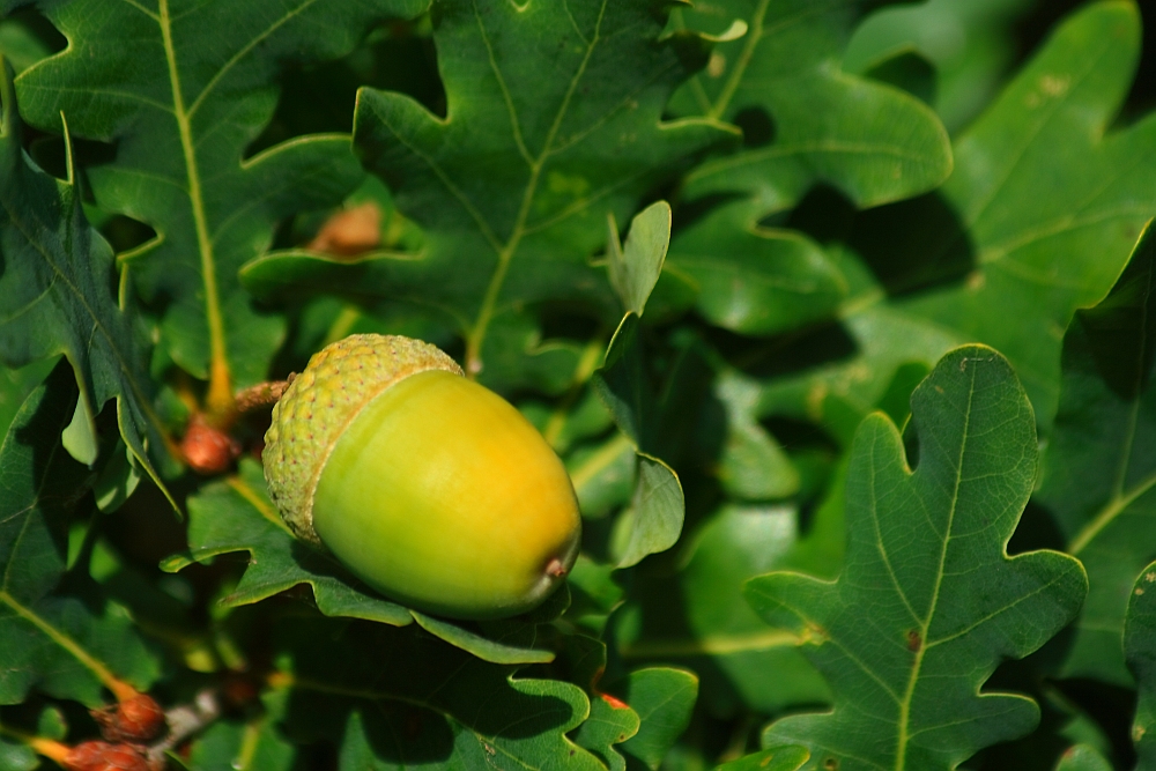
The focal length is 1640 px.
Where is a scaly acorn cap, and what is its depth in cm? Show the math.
Position in the image: (333, 413)
Endpoints: (271, 494), (395, 336)
Size in pixels = sqrt((395 - 271)^2 + (494 - 336)^2) = 201 px
Real size: about 1.8 cm
Depth = focal length * real size / size in pixels = 1640 * 1.8 / 201 = 14.7 cm
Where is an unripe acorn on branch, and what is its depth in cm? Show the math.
Position in the image: (420, 480)
Endpoints: (288, 387), (561, 579)
Size in pixels = sqrt((561 - 288)^2 + (579 - 387)^2) = 334 px
Real size: about 2.8 cm
Depth = focal length * real size / size in pixels = 1640 * 2.8 / 334 = 13.7 cm
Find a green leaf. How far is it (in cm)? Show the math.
Position in the image: (303, 564)
Endpoints: (189, 509), (549, 658)
Size in pixels = sqrt((549 - 189)^2 + (658 - 509)^2) = 390 px
Real size: about 3.5 cm
Depth = focal length * real size / size in pixels = 1640 * 3.5 / 390 = 14.7 cm
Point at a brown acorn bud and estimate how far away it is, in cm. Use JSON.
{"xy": [132, 720], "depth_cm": 15.6}
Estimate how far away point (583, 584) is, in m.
0.157
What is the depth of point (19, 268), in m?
0.136
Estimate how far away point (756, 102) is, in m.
0.172
